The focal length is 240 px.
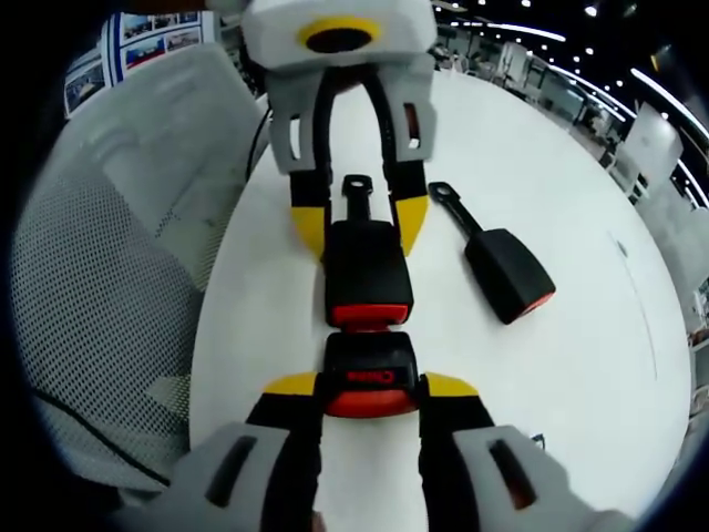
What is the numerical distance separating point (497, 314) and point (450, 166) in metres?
0.194

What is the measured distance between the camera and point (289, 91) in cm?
9.7

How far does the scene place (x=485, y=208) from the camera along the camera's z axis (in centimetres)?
22.0

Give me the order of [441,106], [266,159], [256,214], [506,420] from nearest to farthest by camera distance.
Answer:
[506,420], [256,214], [266,159], [441,106]

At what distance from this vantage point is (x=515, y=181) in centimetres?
26.7

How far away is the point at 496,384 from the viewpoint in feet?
0.416

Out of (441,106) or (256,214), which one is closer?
(256,214)

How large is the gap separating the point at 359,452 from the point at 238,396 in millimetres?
79

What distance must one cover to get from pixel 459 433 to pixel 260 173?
27.1 centimetres

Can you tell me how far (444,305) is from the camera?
0.516ft

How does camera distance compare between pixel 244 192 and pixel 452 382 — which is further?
pixel 244 192

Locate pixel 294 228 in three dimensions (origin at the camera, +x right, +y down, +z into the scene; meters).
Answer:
(-0.055, -0.034, 0.185)

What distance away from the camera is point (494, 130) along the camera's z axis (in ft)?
1.255

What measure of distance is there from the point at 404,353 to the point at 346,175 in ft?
0.577

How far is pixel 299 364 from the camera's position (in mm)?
130

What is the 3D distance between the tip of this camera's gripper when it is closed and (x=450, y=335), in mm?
62

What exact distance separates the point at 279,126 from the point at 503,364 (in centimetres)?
21.0

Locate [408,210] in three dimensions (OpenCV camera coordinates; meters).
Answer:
(0.030, -0.038, 0.143)

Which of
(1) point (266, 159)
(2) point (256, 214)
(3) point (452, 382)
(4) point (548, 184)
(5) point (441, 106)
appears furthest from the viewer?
(5) point (441, 106)

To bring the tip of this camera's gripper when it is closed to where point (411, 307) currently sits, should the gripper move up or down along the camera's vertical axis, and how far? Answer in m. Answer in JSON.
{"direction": "up", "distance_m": 0.041}

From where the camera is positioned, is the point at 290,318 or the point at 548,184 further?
the point at 548,184

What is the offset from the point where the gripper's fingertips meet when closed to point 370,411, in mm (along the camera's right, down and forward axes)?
(1, 7, -26)

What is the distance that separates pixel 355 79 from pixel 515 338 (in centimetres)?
21.2

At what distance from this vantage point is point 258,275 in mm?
160

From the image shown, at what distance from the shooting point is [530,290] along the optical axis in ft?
0.432

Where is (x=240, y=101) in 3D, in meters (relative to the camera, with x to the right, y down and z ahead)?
(-0.159, -0.223, 0.220)

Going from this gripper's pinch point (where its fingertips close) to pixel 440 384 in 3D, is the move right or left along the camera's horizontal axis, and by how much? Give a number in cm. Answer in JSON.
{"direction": "right", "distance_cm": 3.2}
